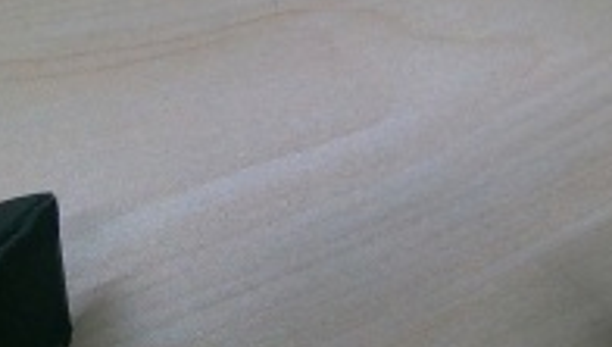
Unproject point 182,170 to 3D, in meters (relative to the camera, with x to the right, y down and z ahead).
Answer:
(-0.021, 0.000, 0.116)

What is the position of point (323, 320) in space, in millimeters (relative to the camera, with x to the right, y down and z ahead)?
(3, 23, 104)

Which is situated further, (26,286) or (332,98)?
(332,98)

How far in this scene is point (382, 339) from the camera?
0.337 feet

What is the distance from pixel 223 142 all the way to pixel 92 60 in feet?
0.102

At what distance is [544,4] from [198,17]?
0.223 feet

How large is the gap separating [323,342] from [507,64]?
0.063 m

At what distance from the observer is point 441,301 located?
0.106 m

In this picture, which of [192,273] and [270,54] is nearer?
[192,273]

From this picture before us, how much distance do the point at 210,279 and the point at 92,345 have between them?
0.81 inches

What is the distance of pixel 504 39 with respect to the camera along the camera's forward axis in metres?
0.130

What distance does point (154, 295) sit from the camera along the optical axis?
106 mm

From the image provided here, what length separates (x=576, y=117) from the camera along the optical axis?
0.122 m

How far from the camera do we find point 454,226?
112 mm

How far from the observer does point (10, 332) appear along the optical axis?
0.076 m

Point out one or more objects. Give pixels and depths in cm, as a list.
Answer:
- wooden table [307,10]: 13.3 cm

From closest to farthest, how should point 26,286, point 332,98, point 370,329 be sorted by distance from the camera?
point 26,286, point 370,329, point 332,98

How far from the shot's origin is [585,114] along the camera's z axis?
12.2 cm
